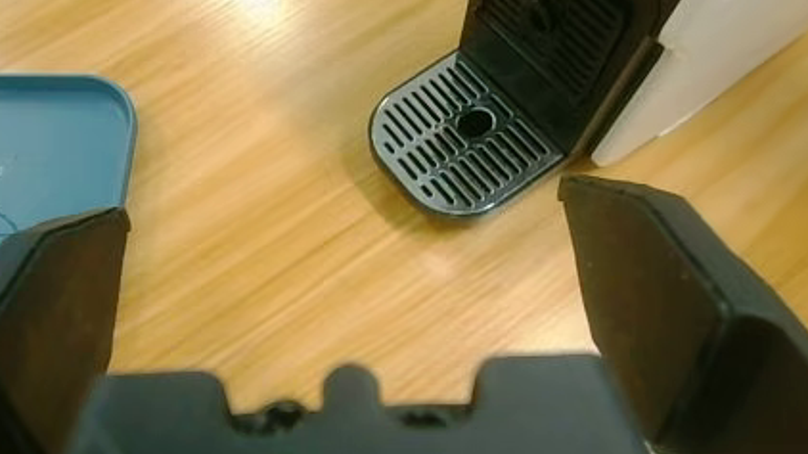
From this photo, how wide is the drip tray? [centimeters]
8.1

